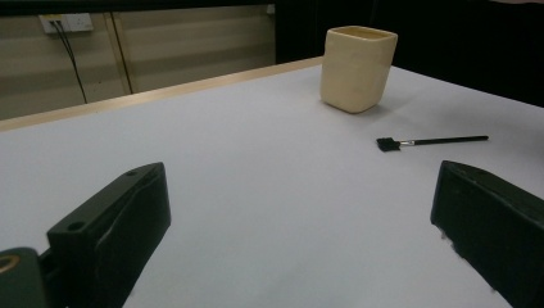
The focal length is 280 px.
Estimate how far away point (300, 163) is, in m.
0.316
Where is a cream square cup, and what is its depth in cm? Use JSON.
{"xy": [358, 67], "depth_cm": 38.3}
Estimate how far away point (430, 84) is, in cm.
55.1
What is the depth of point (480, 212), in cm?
7.2
